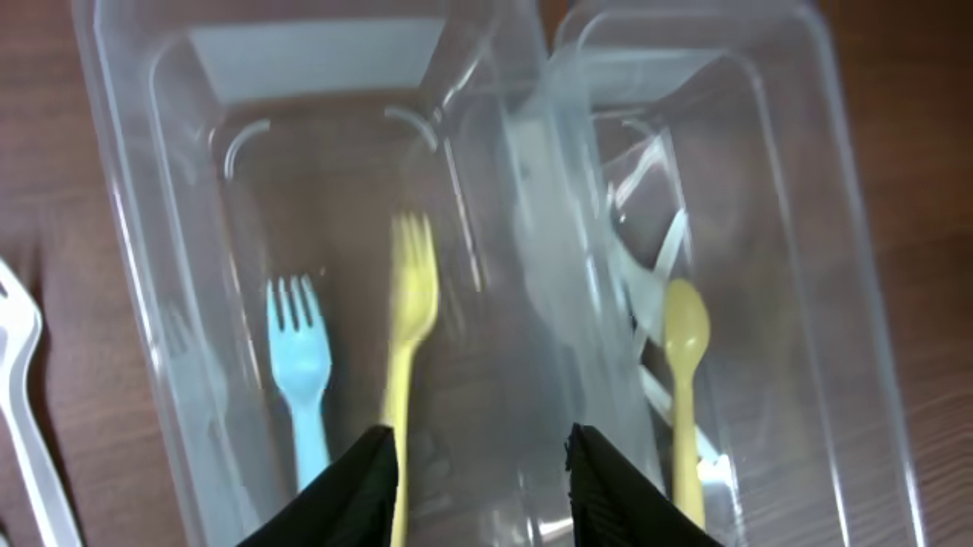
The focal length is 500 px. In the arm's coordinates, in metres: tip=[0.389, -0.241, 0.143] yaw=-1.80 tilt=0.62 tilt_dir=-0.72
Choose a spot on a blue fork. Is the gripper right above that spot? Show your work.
Blue fork: pixel (295, 324)
Going straight down, the gripper lands at: (386, 368)
Gap right in the picture ≈ -0.042 m
Gap up in the picture ≈ 0.020 m
Picture right, in the arm's axes = (cos(yaw), sin(yaw)) = (cos(-1.80), sin(-1.80)) = (-0.227, -0.974)
Picture up, in the arm's axes = (-sin(yaw), cos(yaw)) = (0.974, -0.227)
Move = gap right · picture right + gap up · picture up = -0.042 · (-0.227, -0.974) + 0.020 · (0.974, -0.227) = (0.029, 0.036) m
Goal = tip + move = (0.389, -0.241) + (0.029, 0.036) = (0.418, -0.205) m
Length of the move = √(0.029² + 0.036²) = 0.046 m
Lined up (within 0.02 m)? 0.046 ≥ 0.02, so no
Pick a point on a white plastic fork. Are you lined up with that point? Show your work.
White plastic fork: pixel (46, 480)
Going straight down, the gripper lands at: (386, 368)
Gap right in the picture ≈ -0.133 m
Gap up in the picture ≈ -0.042 m
Picture right, in the arm's axes = (cos(yaw), sin(yaw)) = (cos(-1.80), sin(-1.80)) = (-0.227, -0.974)
Picture up, in the arm's axes = (-sin(yaw), cos(yaw)) = (0.974, -0.227)
Move = gap right · picture right + gap up · picture up = -0.133 · (-0.227, -0.974) + (-0.042) · (0.974, -0.227) = (-0.011, 0.139) m
Goal = tip + move = (0.389, -0.241) + (-0.011, 0.139) = (0.378, -0.102) m
Length of the move = √((-0.011)² + 0.139²) = 0.139 m
Lined up (within 0.02 m)? 0.139 ≥ 0.02, so no
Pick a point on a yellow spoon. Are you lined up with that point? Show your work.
Yellow spoon: pixel (687, 318)
Going straight down, the gripper lands at: (386, 368)
Gap right in the picture ≈ 0.162 m
Gap up in the picture ≈ 0.024 m
Picture right, in the arm's axes = (cos(yaw), sin(yaw)) = (cos(-1.80), sin(-1.80)) = (-0.227, -0.974)
Picture up, in the arm's axes = (-sin(yaw), cos(yaw)) = (0.974, -0.227)
Move = gap right · picture right + gap up · picture up = 0.162 · (-0.227, -0.974) + 0.024 · (0.974, -0.227) = (-0.013, -0.163) m
Goal = tip + move = (0.389, -0.241) + (-0.013, -0.163) = (0.376, -0.404) m
Length of the move = √((-0.013)² + (-0.163)²) = 0.164 m
Lined up (within 0.02 m)? 0.164 ≥ 0.02, so no
